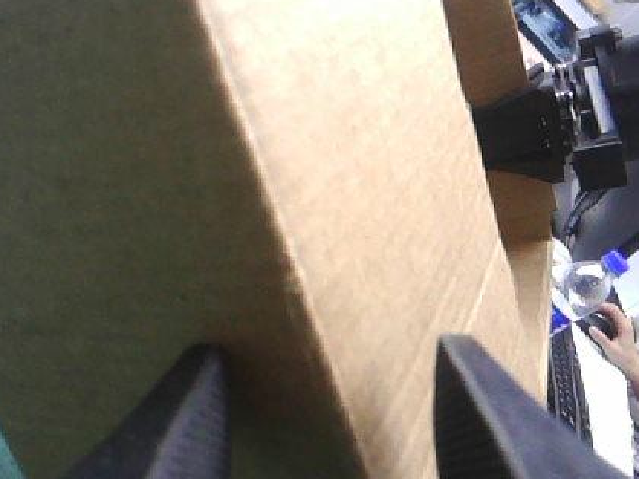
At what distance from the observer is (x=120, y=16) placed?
0.322 ft

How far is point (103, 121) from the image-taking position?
0.11 m

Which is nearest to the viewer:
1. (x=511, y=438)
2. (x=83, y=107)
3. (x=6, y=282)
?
(x=511, y=438)

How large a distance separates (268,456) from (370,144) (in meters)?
0.06

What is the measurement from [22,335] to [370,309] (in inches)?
2.64

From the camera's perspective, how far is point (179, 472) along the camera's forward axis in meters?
0.09

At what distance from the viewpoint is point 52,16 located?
10.4 centimetres

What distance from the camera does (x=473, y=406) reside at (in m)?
0.10

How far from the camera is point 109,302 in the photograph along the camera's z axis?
127 mm

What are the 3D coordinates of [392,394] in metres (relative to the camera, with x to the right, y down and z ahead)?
(0.013, 0.027, 0.134)

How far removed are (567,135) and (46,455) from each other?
0.33 metres

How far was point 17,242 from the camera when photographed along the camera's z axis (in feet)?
0.44

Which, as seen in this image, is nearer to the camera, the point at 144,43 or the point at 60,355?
the point at 144,43

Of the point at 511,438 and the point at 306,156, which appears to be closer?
the point at 511,438

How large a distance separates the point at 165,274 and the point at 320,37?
0.154ft

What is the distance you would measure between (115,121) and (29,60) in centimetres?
1.6

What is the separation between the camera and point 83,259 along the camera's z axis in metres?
0.12

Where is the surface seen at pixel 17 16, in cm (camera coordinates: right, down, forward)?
(-4.3, -3.2, 10.7)

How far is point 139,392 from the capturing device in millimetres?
134

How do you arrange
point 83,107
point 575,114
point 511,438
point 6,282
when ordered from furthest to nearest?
point 575,114
point 6,282
point 83,107
point 511,438

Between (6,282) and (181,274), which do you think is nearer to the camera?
(181,274)

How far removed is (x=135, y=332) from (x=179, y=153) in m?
0.04

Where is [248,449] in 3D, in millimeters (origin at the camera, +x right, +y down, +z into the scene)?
(-12, 34, 127)
